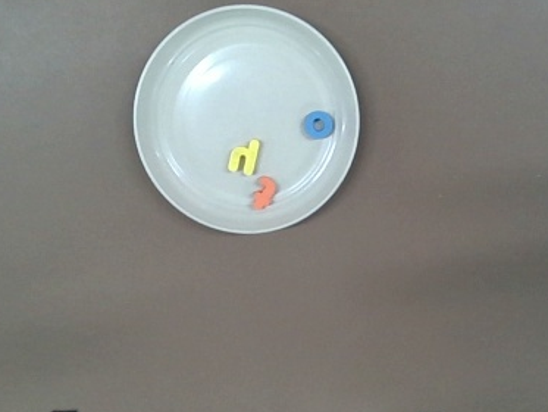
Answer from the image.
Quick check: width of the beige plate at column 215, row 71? 7.9 inches
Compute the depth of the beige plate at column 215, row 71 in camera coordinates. 19.9 inches
